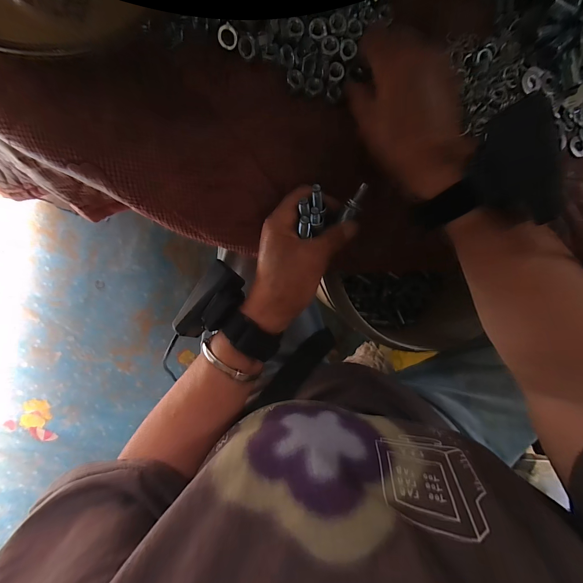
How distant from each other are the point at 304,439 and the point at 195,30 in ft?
1.075

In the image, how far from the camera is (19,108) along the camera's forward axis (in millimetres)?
205

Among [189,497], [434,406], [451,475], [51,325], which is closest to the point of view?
[189,497]

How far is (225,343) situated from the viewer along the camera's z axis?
240 mm

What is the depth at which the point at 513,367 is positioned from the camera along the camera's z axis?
0.763 feet

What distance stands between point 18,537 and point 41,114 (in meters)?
0.281

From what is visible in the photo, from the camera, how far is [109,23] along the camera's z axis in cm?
22.2

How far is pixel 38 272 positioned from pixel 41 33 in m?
0.667

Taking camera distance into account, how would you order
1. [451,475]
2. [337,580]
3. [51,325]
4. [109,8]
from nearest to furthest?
[337,580]
[451,475]
[109,8]
[51,325]

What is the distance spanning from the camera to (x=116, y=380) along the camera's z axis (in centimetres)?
73.3

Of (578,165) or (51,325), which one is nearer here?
(578,165)

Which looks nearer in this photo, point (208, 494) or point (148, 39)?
point (208, 494)

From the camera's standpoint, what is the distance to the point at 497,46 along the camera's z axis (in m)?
0.272

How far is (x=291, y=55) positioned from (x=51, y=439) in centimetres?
96.0

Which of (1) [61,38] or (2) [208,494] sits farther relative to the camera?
(1) [61,38]

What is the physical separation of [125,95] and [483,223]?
28.4cm

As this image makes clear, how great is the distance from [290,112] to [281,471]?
0.277 meters

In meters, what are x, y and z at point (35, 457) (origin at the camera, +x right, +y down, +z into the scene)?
(-0.633, 0.410, 0.719)

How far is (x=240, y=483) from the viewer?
0.175 metres

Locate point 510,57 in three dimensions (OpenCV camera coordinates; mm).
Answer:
(204, -218, 271)

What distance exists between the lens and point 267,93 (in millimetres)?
246

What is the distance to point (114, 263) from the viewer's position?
710 mm

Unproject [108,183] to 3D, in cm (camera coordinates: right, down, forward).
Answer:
(-14.6, -8.6, 23.2)
